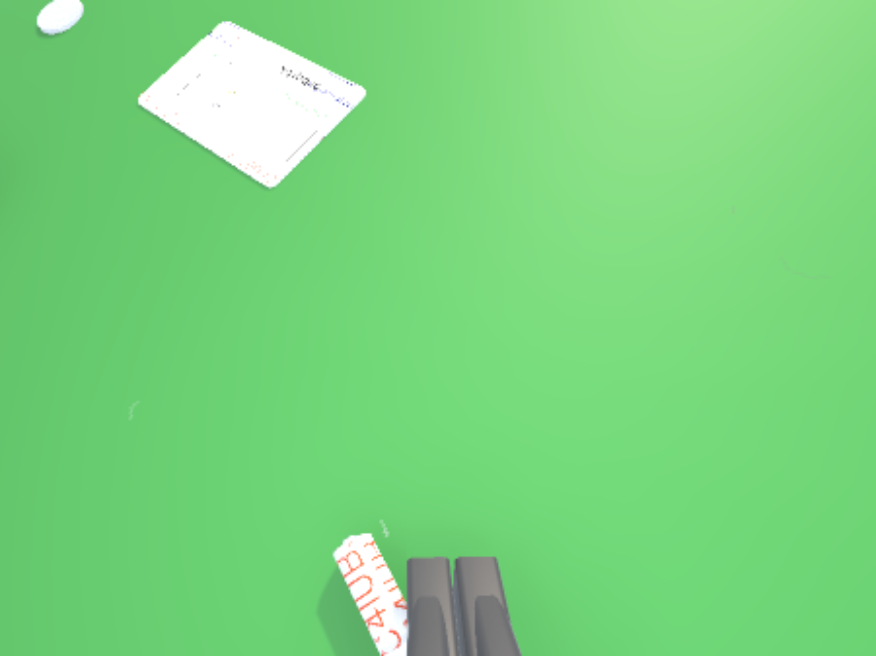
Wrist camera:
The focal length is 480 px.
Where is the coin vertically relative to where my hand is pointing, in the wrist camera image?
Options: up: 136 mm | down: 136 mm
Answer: up: 136 mm
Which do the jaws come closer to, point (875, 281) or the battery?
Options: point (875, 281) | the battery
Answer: the battery
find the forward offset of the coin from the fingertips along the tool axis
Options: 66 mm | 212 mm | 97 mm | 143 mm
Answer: 212 mm
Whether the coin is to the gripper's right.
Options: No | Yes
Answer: No
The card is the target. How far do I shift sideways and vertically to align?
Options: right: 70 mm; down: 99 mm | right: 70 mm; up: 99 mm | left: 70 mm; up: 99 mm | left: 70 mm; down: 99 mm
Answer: left: 70 mm; up: 99 mm
